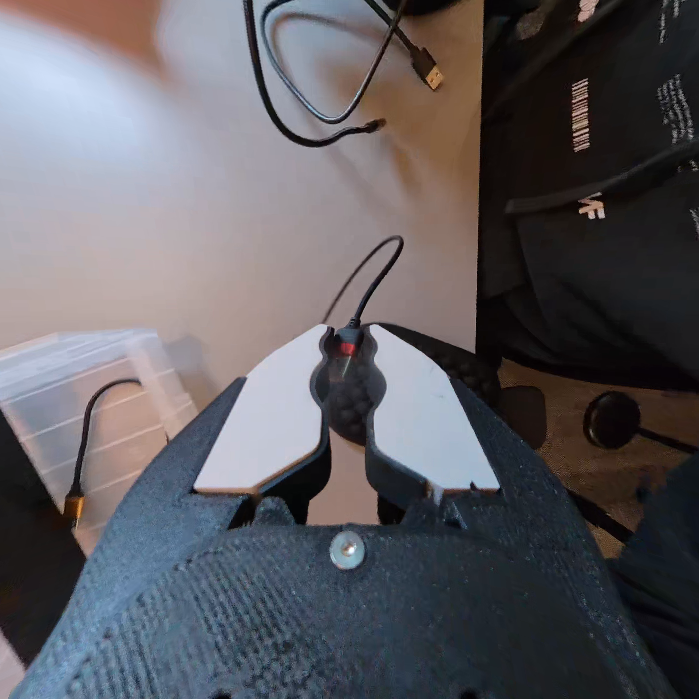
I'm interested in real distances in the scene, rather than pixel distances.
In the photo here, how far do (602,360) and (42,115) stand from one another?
1.764 feet

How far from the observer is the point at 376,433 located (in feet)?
0.250

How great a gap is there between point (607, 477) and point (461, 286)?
1.574 m

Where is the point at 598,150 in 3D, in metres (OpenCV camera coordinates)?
(0.191, -0.153, 0.225)

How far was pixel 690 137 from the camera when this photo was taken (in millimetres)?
183

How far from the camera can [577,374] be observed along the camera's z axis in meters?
0.414

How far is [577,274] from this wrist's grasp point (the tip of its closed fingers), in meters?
0.225

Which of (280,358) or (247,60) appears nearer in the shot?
(280,358)

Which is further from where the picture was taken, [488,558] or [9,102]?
[9,102]

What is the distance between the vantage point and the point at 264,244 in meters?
0.277

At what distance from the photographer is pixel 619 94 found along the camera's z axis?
213 mm

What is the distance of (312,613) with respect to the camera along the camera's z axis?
0.043 meters

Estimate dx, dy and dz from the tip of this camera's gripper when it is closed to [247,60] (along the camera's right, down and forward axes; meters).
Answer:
(-0.089, -0.243, 0.112)

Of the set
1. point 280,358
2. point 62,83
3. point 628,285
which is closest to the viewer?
point 280,358

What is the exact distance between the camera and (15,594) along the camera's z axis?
0.700ft

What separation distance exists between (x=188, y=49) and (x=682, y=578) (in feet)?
1.896

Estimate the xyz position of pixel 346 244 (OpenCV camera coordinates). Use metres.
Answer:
(-0.003, -0.103, 0.288)

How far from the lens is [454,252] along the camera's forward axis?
0.304 metres

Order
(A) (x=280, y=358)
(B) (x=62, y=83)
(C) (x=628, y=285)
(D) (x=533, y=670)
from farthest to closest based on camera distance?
1. (B) (x=62, y=83)
2. (C) (x=628, y=285)
3. (A) (x=280, y=358)
4. (D) (x=533, y=670)

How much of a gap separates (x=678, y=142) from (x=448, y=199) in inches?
6.15

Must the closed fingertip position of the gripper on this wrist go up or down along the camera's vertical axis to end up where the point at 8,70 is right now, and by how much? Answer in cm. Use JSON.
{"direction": "up", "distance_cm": 21.3}

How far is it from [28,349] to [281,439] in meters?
0.197

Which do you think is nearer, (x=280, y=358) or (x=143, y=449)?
(x=280, y=358)

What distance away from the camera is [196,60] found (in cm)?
25.1

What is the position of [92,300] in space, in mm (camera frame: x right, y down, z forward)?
(-229, -44, 261)

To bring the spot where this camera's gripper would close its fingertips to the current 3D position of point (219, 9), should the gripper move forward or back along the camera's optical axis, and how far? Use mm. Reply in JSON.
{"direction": "forward", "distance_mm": 104}

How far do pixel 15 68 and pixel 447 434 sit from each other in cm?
41.3
